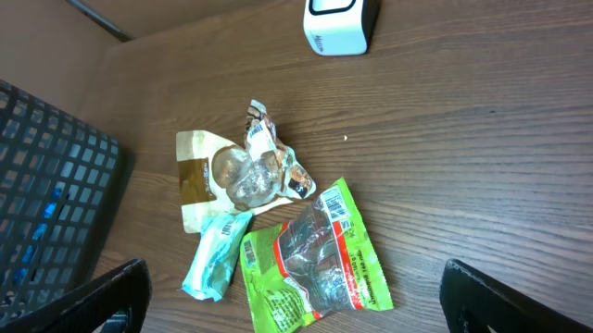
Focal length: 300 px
Q1. What distance separates point (53,35) from the camera?
A1. 0.847 metres

Q2. Where along the depth axis is point (281,203), counting from the camera?
A2. 0.422 metres

Q3. How far do you reckon point (422,283) is from point (87,102)?
A3. 0.988 metres

